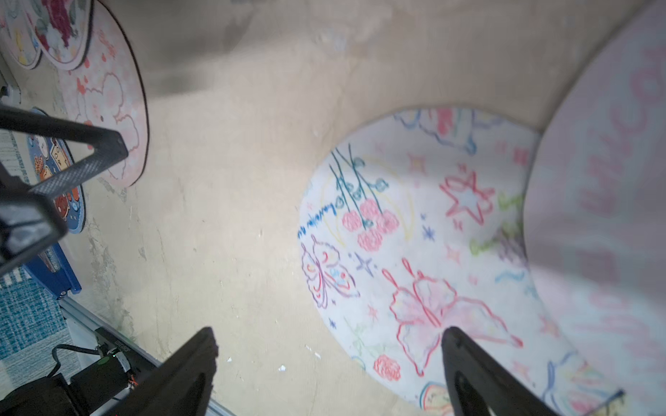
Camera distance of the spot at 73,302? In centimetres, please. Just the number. 52
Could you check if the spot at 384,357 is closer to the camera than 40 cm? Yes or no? yes
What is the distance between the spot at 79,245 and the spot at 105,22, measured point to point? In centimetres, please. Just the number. 37
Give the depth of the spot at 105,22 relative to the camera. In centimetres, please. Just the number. 23
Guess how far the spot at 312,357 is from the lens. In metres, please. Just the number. 0.21
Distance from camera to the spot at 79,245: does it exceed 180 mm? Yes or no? yes
